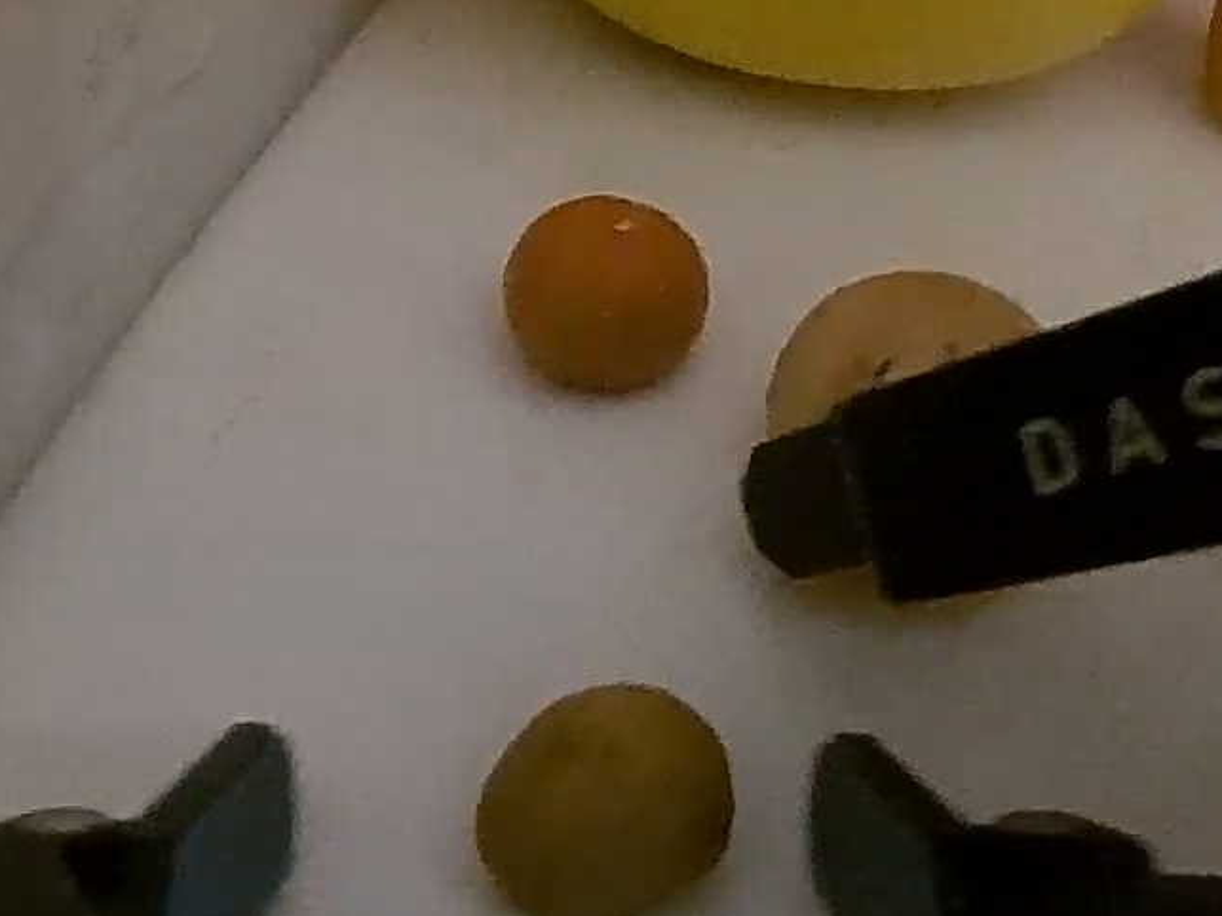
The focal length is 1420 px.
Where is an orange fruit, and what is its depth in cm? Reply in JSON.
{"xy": [605, 297], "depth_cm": 21.5}
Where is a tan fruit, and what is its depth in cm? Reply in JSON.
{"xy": [897, 327], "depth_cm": 18.6}
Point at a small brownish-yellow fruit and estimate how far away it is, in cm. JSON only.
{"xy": [605, 806], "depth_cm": 14.5}
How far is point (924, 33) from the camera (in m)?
0.268
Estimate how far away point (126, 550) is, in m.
0.194
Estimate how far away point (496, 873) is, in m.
0.148
